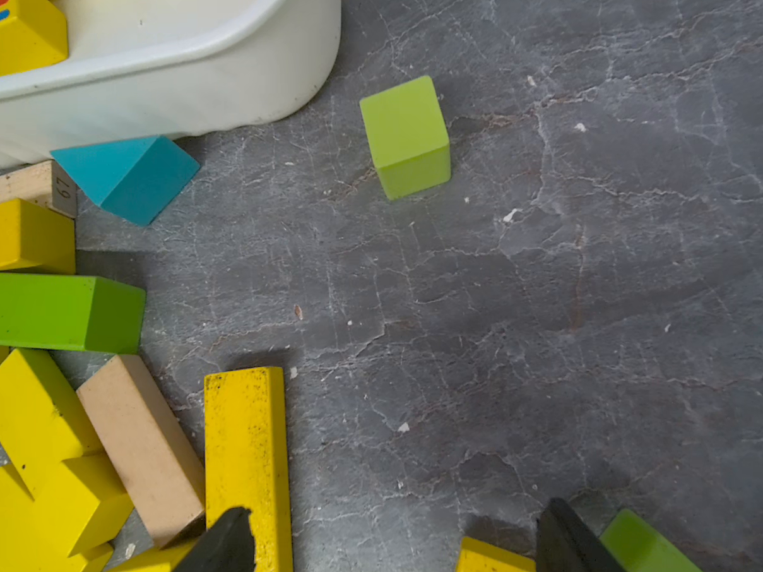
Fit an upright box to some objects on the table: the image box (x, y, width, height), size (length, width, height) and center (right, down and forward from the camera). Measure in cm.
- light green cube: [360, 76, 91, 124]; [3.3, 3.0, 3.1]; [1.2, -5.3, 18.2] cm

